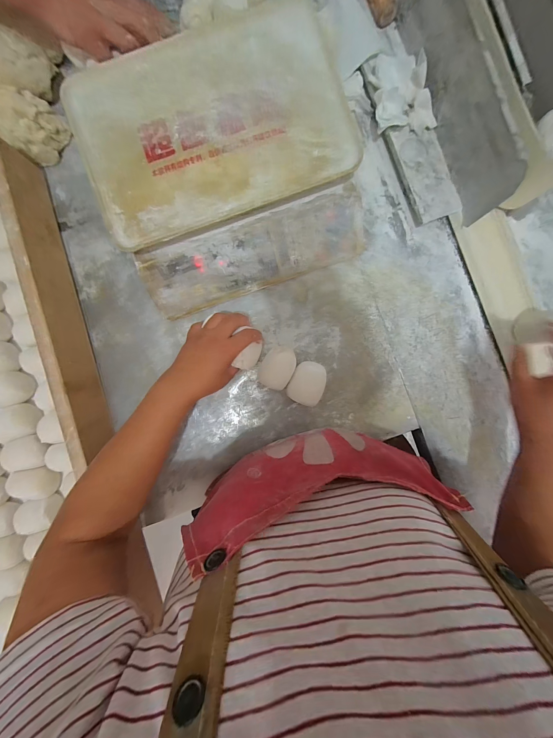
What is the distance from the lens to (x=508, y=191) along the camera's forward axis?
1.117 feet

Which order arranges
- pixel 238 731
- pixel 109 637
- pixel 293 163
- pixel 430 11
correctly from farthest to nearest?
1. pixel 430 11
2. pixel 293 163
3. pixel 109 637
4. pixel 238 731

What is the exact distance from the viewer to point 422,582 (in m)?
0.198

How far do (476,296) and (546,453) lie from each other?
9.84 inches

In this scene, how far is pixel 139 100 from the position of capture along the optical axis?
334 millimetres

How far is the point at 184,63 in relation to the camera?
0.333 metres

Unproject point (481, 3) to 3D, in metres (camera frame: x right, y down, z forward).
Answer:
(0.258, -0.459, 0.330)

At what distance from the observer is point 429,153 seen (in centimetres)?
42.3

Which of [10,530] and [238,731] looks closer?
[238,731]

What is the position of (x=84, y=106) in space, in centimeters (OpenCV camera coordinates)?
(-24.5, -33.4, 33.4)

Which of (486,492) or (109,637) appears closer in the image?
(109,637)

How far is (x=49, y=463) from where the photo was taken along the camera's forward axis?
16.02 inches

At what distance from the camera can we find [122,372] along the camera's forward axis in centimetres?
43.3

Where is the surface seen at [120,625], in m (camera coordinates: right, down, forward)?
(-0.120, 0.197, 0.201)

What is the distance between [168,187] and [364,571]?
46.0 cm

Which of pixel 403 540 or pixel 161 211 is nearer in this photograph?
pixel 403 540

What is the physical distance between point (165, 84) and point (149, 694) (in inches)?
23.34

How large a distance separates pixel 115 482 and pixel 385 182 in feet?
1.890

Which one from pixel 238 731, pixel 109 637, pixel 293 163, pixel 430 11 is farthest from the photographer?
pixel 430 11

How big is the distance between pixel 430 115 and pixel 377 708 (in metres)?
0.662

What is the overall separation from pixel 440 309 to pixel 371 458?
0.904 ft

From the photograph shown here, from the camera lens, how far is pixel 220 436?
0.440m

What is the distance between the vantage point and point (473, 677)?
0.152m
